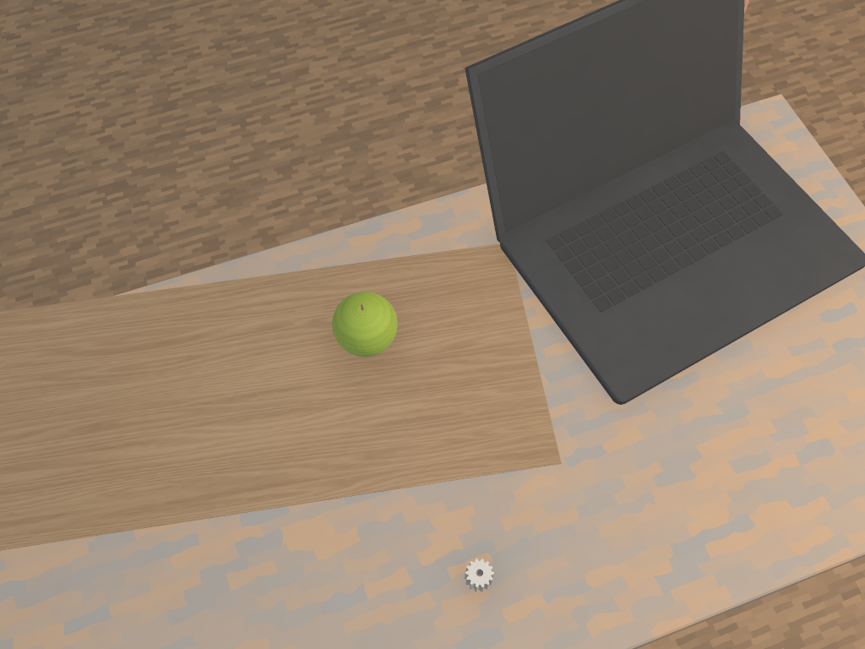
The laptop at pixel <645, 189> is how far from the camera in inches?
41.6 inches

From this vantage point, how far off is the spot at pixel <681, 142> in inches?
42.3 inches

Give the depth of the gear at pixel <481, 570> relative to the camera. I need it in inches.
33.0 inches

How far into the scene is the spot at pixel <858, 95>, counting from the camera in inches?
84.3 inches

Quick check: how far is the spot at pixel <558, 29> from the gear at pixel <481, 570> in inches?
21.7 inches

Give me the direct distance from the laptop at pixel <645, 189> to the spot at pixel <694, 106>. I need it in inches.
4.5 inches

